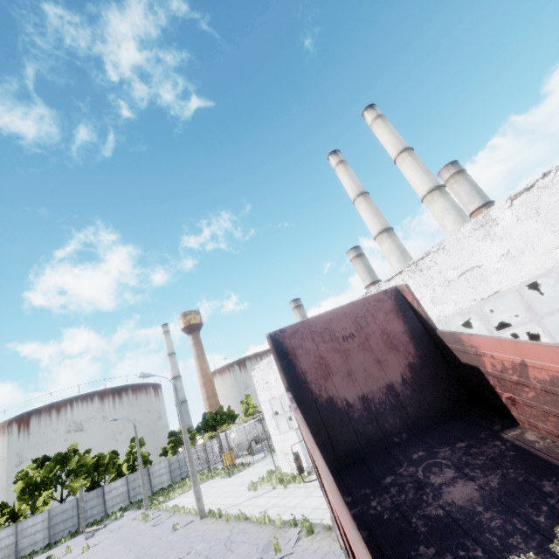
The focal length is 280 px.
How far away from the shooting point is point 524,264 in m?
9.69

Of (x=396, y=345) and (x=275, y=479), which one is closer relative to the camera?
(x=396, y=345)

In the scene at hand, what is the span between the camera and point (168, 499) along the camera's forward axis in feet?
99.4

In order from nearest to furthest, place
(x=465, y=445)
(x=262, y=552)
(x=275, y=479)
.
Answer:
(x=465, y=445)
(x=262, y=552)
(x=275, y=479)

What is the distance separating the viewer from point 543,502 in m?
2.94

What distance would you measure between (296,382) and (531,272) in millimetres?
9599

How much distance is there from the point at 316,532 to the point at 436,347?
31.9ft

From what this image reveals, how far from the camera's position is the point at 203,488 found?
95.2 ft

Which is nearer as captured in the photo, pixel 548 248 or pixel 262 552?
pixel 548 248

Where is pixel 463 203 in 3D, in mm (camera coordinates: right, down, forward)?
(45636, -18970, 69375)

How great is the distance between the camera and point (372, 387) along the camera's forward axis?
16.8 ft

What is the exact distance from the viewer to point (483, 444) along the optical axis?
13.1ft

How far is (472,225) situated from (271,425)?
18812mm

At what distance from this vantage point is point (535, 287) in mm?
23062

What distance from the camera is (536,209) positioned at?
9.40 metres

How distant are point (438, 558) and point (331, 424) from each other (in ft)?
7.27

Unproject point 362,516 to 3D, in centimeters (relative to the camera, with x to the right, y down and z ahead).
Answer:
(105, 300, 354)

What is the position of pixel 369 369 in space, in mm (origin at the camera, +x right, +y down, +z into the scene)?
(1690, 1707, 5277)

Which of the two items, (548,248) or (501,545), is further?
(548,248)

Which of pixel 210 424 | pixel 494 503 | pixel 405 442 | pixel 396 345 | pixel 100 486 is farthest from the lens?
pixel 210 424

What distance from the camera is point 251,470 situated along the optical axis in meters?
28.3

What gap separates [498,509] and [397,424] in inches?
72.2

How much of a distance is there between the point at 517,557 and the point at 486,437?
1.83 metres
